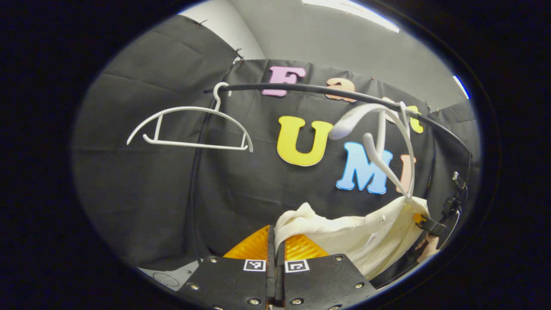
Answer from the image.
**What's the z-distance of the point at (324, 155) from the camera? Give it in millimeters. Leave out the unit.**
729

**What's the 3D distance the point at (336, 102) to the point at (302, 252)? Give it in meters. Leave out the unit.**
0.954

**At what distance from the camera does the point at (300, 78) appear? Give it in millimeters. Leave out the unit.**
865

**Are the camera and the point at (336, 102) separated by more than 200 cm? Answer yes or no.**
No.

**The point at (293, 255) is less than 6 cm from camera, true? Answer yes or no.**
No.

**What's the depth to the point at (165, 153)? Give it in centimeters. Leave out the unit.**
61.0

